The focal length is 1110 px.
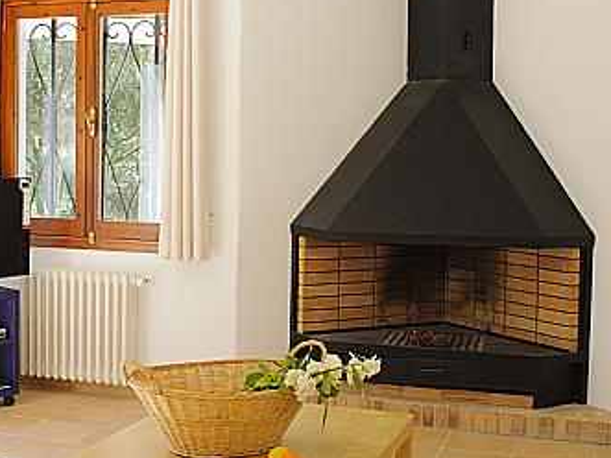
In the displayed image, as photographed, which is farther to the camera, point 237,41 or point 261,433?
point 237,41

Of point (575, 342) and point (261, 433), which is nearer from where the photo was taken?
point (261, 433)

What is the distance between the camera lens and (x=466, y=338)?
223 inches

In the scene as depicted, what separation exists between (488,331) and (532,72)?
134 centimetres

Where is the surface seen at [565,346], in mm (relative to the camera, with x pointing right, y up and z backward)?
(1221, -553, -5440)

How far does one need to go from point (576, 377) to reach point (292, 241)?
1510mm

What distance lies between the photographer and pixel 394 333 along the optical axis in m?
5.80

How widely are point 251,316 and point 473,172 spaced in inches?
51.6

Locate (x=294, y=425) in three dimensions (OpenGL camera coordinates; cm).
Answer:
(-4, -64, -364)

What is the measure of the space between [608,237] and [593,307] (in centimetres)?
35

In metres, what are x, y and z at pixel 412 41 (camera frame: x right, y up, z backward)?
(0.55, 0.97, -5.82)

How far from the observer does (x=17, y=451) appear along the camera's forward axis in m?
4.76

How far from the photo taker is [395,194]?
547 centimetres

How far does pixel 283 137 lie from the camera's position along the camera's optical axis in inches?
223

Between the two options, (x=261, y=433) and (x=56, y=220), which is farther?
(x=56, y=220)

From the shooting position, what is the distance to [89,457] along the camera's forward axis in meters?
3.21

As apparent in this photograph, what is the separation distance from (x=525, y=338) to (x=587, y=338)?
1.16 ft

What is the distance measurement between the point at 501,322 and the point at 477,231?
0.77m

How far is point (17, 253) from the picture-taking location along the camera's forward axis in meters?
5.59

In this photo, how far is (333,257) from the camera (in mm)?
5716

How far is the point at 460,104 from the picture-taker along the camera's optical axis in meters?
5.60
